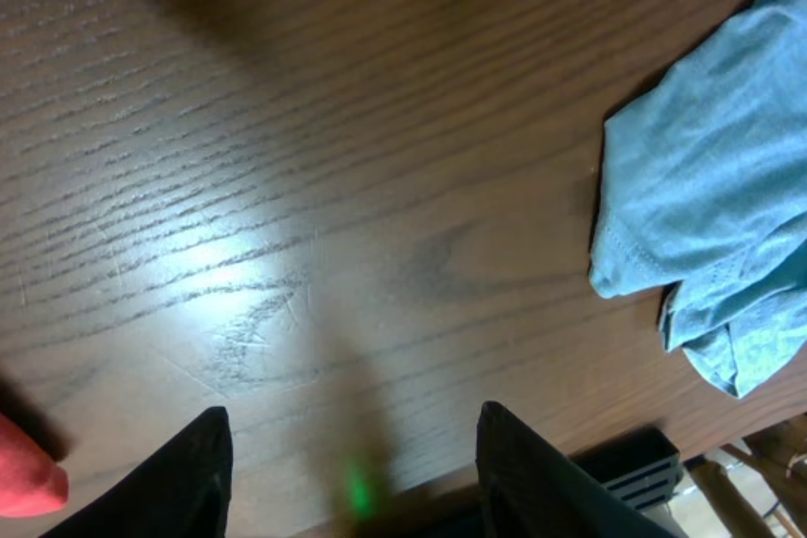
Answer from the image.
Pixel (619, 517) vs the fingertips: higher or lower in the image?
lower
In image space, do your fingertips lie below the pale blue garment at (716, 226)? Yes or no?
yes
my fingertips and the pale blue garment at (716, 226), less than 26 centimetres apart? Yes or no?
yes
